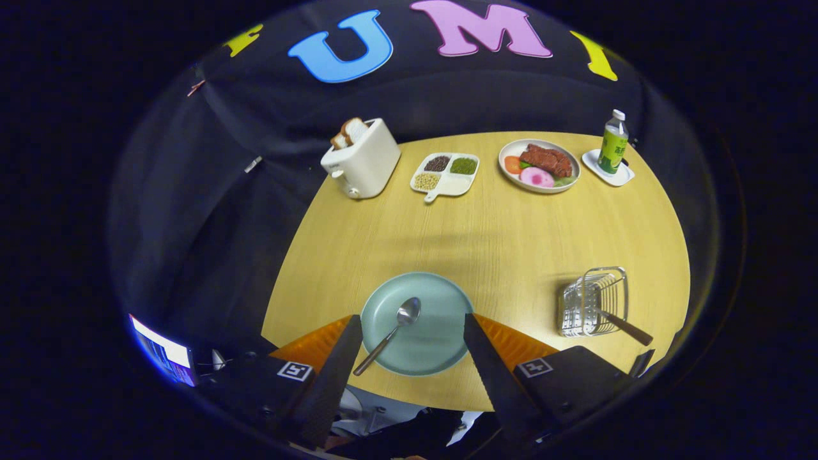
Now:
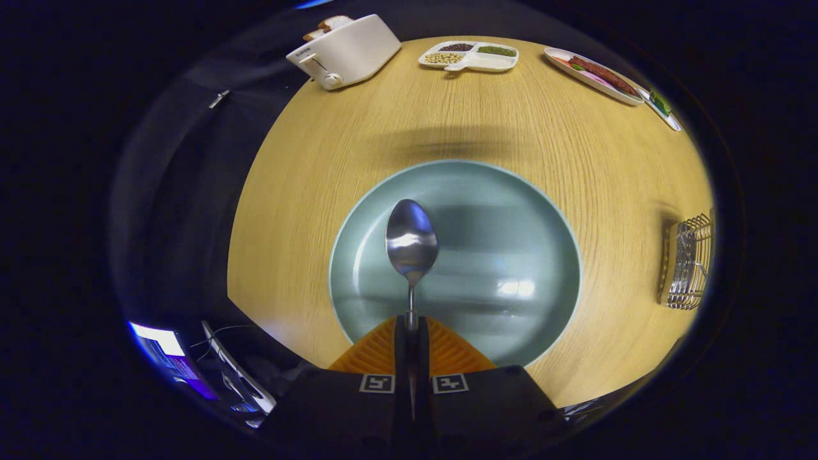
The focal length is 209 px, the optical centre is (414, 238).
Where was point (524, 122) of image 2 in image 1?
[466, 236]
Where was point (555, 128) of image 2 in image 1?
[485, 237]
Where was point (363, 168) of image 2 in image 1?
[377, 265]
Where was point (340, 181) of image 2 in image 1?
[364, 271]
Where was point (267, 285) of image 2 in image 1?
[307, 329]
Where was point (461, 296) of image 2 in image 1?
[426, 332]
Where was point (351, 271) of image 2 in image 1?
[370, 320]
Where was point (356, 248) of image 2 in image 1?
[373, 308]
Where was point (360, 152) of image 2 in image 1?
[375, 255]
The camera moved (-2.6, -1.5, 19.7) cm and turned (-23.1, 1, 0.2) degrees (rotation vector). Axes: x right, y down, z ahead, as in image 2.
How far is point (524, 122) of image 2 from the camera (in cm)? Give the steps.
In image 1: (466, 236)
Lens distortion: too large to triangulate
Estimated depth ≈ 17.4 cm
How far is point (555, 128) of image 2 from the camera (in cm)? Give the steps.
In image 1: (485, 237)
Lens distortion: too large to triangulate
Estimated depth ≈ 16.2 cm
